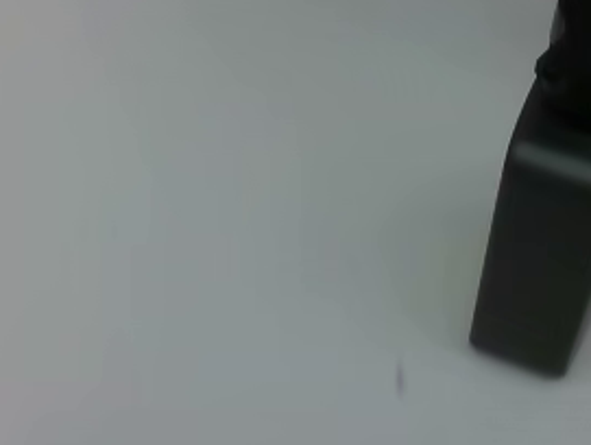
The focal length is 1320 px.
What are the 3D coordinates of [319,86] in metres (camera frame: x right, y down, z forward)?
(0.009, -0.053, 0.510)

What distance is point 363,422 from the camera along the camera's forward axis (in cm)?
41.7

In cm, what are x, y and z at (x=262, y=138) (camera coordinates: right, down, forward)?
(-1.2, -3.1, 49.2)

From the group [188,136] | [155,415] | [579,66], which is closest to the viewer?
[579,66]

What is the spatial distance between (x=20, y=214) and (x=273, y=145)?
95 millimetres

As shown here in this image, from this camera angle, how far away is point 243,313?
0.442m

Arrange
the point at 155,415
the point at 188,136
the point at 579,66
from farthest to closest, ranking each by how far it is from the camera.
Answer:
the point at 188,136 > the point at 155,415 > the point at 579,66

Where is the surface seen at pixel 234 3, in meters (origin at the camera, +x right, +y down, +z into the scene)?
(-0.025, -0.089, 0.539)

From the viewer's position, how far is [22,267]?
1.487ft

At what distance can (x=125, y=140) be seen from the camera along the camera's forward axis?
49.0cm

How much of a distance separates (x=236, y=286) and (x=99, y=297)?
0.046m

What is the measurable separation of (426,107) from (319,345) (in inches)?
4.60

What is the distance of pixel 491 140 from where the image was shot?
494 millimetres

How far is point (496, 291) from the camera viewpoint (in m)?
0.401

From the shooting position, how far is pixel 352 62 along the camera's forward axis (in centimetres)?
51.9

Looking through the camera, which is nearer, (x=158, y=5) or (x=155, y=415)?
(x=155, y=415)

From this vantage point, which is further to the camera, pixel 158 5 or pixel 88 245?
pixel 158 5

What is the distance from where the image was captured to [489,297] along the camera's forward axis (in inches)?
15.94

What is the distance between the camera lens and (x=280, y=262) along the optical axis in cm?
45.6

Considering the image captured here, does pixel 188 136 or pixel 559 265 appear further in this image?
pixel 188 136

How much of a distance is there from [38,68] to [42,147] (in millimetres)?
41

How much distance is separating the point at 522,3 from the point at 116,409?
24.4 cm
